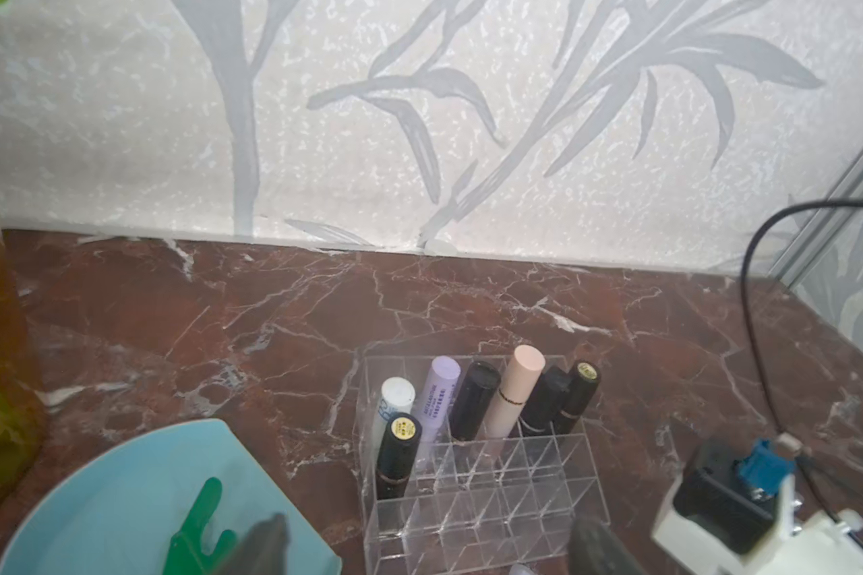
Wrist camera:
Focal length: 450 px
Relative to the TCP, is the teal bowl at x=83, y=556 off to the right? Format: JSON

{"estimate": false}

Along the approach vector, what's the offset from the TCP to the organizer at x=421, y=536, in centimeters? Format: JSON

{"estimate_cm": 12.2}

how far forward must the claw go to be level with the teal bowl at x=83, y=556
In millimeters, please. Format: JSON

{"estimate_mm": 86}

